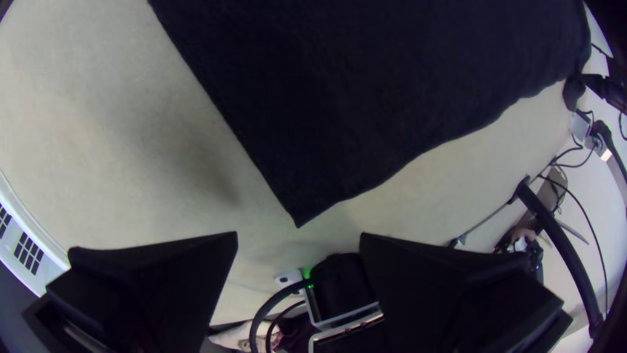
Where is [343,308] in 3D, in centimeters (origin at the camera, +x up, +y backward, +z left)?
(-9.4, -14.5, -3.4)

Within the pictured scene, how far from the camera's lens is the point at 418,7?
0.074m

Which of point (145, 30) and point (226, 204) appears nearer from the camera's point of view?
point (145, 30)

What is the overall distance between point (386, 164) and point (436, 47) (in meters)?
0.078

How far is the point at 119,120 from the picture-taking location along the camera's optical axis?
8.1 centimetres

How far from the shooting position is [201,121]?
0.309 ft

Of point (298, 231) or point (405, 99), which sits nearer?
point (405, 99)

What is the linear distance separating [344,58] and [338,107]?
0.96 inches

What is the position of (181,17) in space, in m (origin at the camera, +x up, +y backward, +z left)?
(0.064, -0.063, 0.046)

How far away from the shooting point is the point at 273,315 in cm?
27.5

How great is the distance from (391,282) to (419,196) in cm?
10.9

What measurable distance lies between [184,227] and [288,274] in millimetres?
104

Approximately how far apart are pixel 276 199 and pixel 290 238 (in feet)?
0.135

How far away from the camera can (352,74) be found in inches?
3.69

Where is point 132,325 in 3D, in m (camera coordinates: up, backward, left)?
(-0.035, -0.035, 0.040)

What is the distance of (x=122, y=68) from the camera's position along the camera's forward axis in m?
0.067

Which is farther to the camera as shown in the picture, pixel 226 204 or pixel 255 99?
pixel 226 204

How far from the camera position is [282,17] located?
0.073 m

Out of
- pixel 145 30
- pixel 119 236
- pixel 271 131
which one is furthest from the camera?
pixel 119 236

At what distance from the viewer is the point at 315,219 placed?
0.152 metres

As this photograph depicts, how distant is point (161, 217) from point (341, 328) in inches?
5.70

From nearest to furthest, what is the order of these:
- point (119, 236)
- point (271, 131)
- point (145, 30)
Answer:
1. point (145, 30)
2. point (271, 131)
3. point (119, 236)

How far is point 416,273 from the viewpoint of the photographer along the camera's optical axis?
0.206 feet
